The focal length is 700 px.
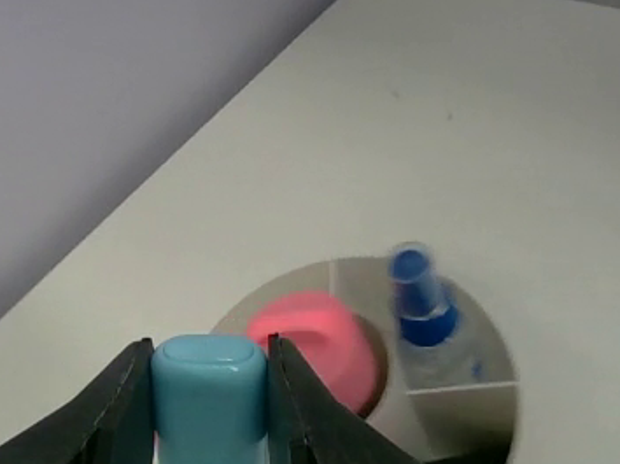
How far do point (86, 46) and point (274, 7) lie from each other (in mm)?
175

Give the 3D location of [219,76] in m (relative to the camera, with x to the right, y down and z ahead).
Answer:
(-0.076, -0.130, 0.581)

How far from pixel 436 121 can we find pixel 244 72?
0.187 meters

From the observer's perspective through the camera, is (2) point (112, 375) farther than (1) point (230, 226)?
No

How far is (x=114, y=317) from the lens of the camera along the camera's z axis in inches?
18.48

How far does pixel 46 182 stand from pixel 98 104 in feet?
0.234

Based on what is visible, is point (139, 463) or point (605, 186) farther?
point (605, 186)

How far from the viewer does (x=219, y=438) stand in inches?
5.17

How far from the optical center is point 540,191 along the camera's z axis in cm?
43.1

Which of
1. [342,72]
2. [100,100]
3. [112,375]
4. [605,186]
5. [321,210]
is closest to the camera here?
[112,375]

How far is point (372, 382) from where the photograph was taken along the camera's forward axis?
0.802ft

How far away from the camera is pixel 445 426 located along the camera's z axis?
0.271m

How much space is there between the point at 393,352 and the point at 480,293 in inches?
6.03

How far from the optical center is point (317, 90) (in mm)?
558

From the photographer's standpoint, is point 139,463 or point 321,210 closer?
point 139,463

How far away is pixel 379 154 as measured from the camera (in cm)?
49.1

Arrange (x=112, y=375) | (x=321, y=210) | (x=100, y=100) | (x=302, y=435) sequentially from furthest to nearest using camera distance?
(x=100, y=100), (x=321, y=210), (x=112, y=375), (x=302, y=435)

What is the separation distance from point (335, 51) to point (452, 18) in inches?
3.71

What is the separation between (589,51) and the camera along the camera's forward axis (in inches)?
19.47

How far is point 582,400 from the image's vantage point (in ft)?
1.128

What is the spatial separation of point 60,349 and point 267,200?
0.589ft

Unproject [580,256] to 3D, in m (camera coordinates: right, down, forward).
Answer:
(0.147, 0.014, 0.395)

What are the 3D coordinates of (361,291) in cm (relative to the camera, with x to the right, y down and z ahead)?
(2.2, 2.6, 30.6)
